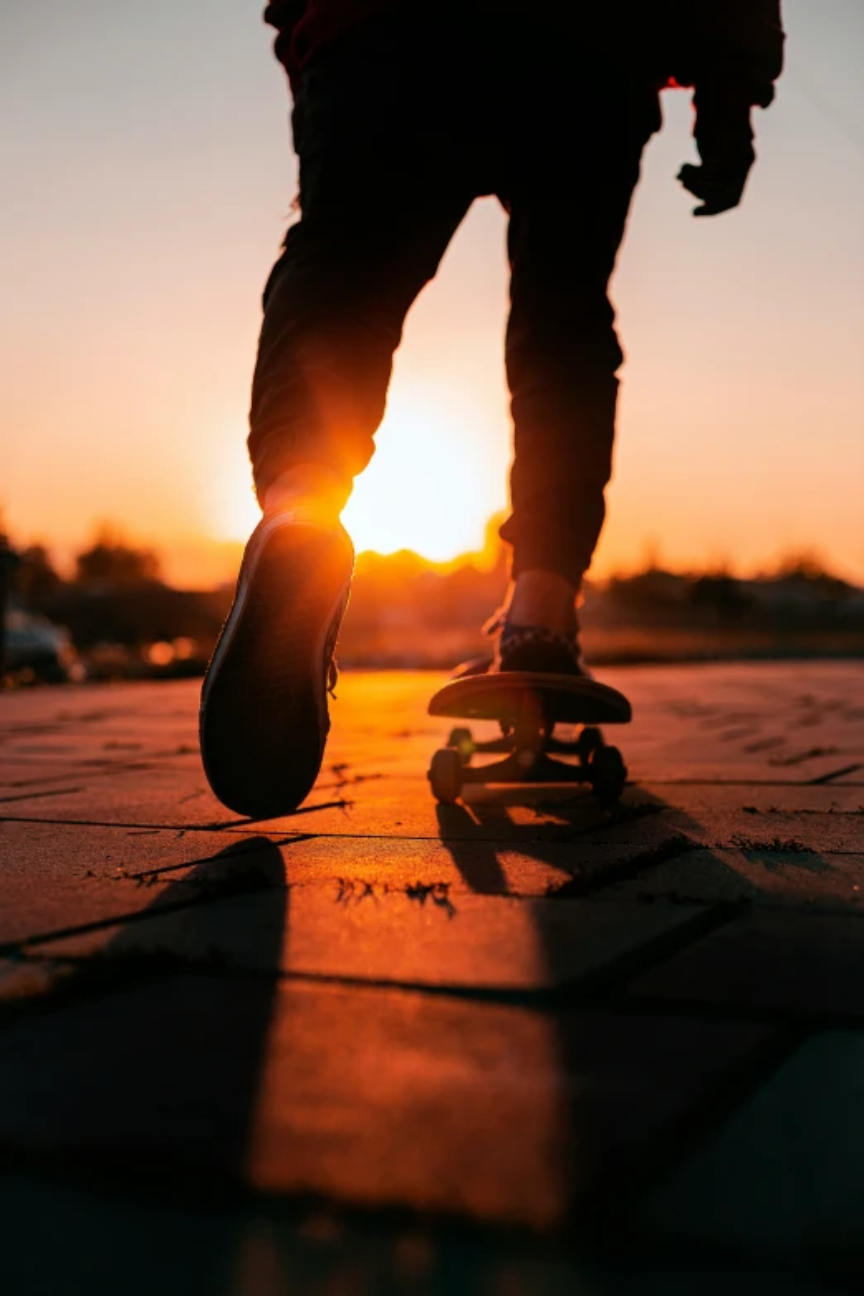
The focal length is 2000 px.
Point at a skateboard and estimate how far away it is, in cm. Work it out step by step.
Position in the image: (530, 732)
Endpoints: (429, 714), (629, 719)
Span in pixels = √((629 − 429)² + (719 − 714)²) = 200 px
Actual span ≈ 20.7 cm
Depth = focal length × actual span ÷ span in pixels = 2000 × 20.7 ÷ 200 = 207.0 cm
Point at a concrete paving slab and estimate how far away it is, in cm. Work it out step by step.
Position in the image: (396, 939)
Endpoints: (33, 944), (694, 934)
Span in pixels = √((694 − 33)² + (944 − 934)²) = 661 px
Actual span ≈ 43.9 cm
Depth = focal length × actual span ÷ span in pixels = 2000 × 43.9 ÷ 661 = 132.8 cm
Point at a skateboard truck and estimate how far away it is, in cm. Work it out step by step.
Position in the image: (528, 758)
Endpoints: (432, 758), (623, 758)
Span in pixels = 623 − 432 = 191 px
Actual span ≈ 19.9 cm
Depth = focal length × actual span ÷ span in pixels = 2000 × 19.9 ÷ 191 = 208.4 cm
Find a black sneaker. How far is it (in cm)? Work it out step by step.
Position in the image: (277, 666)
Endpoints: (247, 815), (307, 510)
Span in pixels = √((307 − 247)² + (815 − 510)²) = 311 px
Actual span ≈ 26.2 cm
Depth = focal length × actual span ÷ span in pixels = 2000 × 26.2 ÷ 311 = 168.5 cm
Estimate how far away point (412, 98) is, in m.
1.876
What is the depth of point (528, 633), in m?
2.078
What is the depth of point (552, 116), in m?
1.985
